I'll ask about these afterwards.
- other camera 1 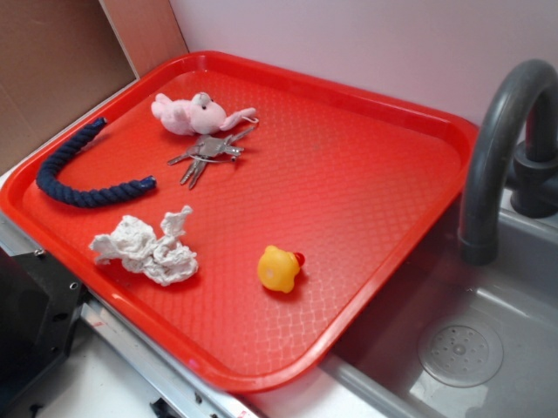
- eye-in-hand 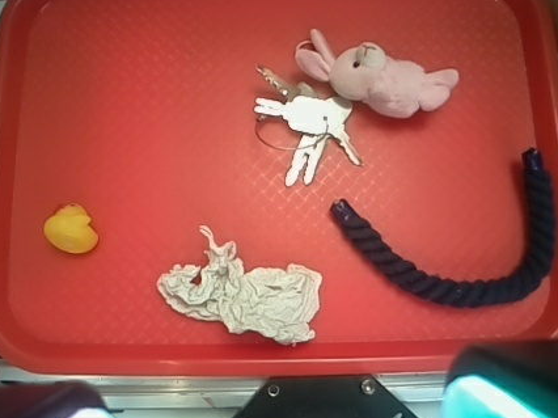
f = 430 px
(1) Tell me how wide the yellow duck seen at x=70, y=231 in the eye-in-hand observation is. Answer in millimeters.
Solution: 29mm
